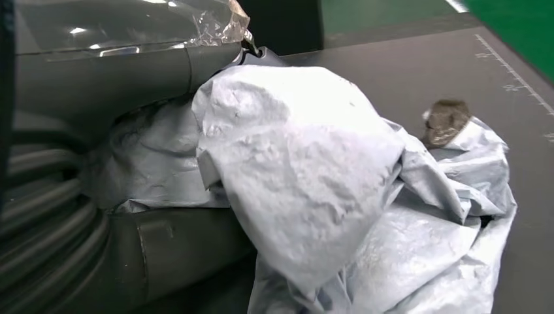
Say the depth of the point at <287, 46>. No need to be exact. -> 28 centimetres
